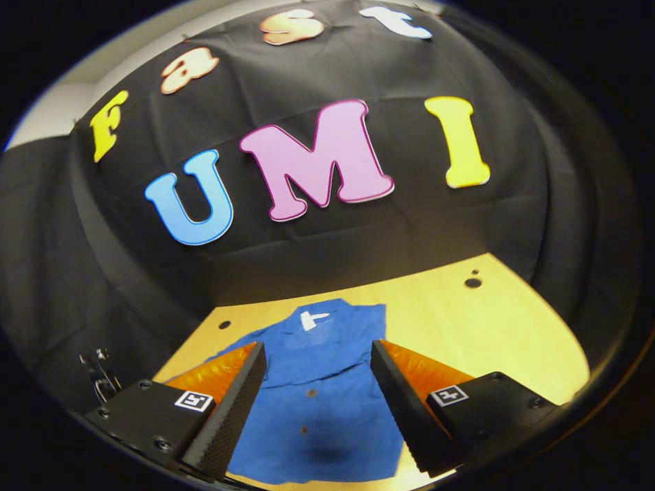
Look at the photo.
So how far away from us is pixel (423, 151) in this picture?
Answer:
50.7 cm.
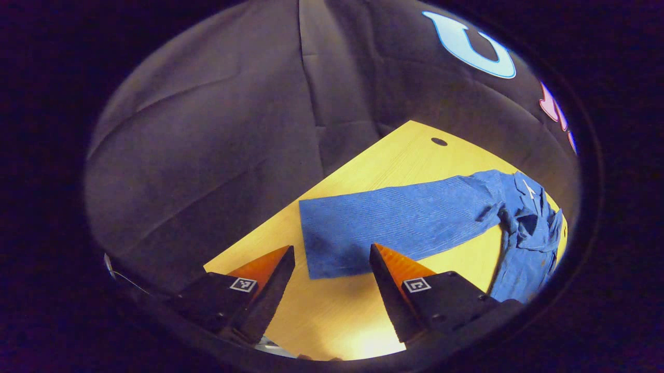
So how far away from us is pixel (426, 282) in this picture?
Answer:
6.6 cm.
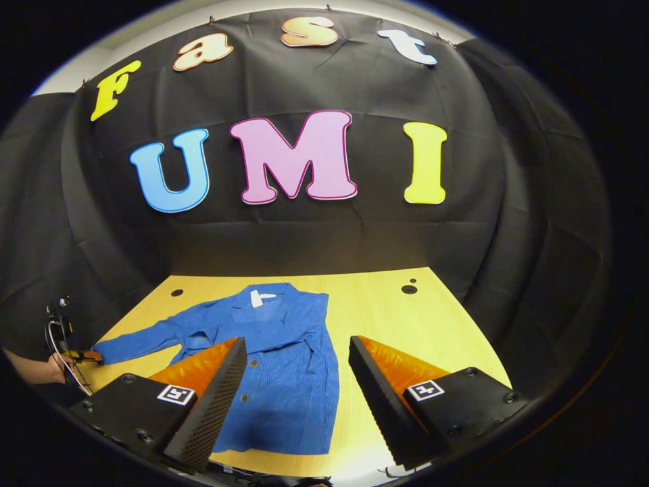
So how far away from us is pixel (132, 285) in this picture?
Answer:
69.8 cm.
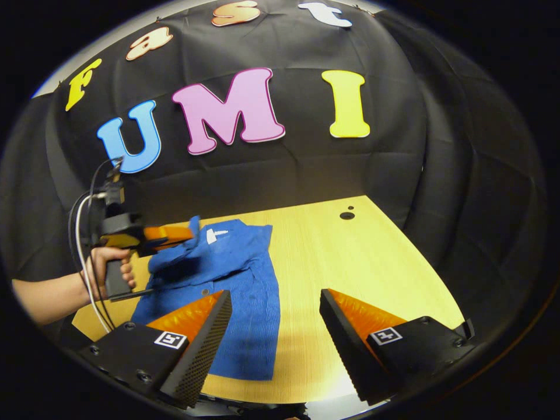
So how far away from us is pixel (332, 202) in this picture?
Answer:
77.2 cm.
